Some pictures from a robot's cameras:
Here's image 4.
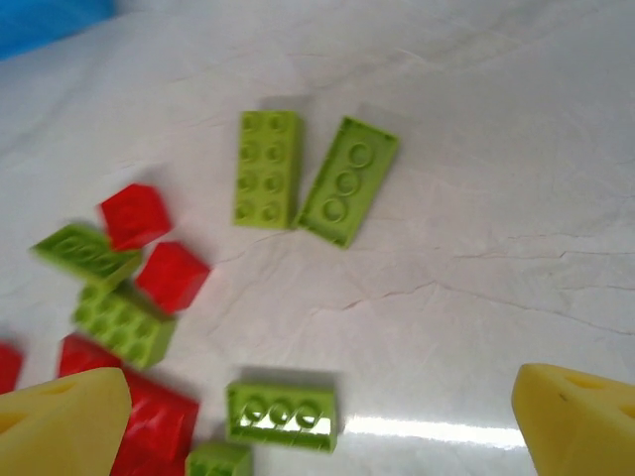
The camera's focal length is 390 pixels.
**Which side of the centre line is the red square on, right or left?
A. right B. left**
B.

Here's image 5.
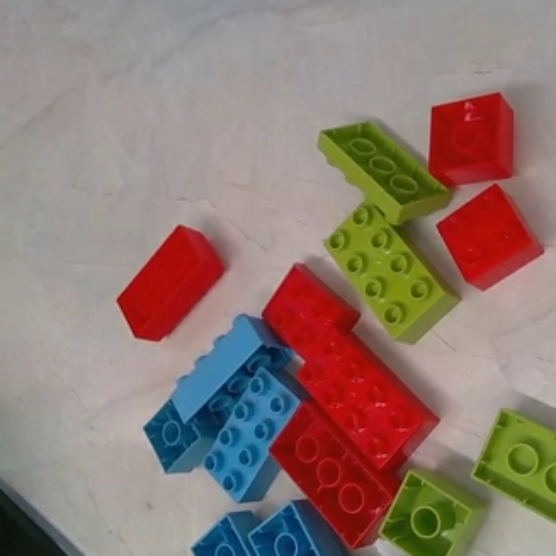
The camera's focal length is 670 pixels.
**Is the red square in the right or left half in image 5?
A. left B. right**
B.

